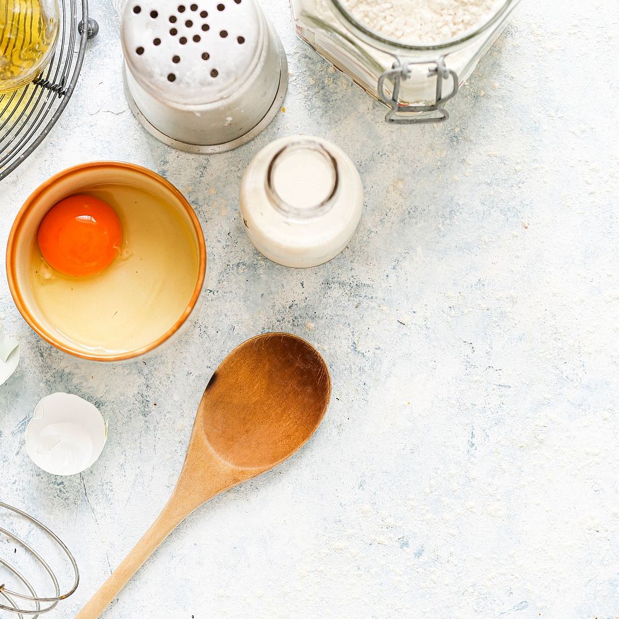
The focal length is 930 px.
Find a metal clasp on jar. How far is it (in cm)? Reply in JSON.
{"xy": [416, 108], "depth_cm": 41.6}
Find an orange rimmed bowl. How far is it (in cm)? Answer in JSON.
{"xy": [97, 185], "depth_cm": 47.6}
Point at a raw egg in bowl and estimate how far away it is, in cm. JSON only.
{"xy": [106, 260], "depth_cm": 47.5}
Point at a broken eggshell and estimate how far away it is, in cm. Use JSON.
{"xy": [65, 434], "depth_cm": 48.9}
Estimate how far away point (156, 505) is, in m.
0.493
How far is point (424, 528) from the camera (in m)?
0.497
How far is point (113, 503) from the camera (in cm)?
49.3
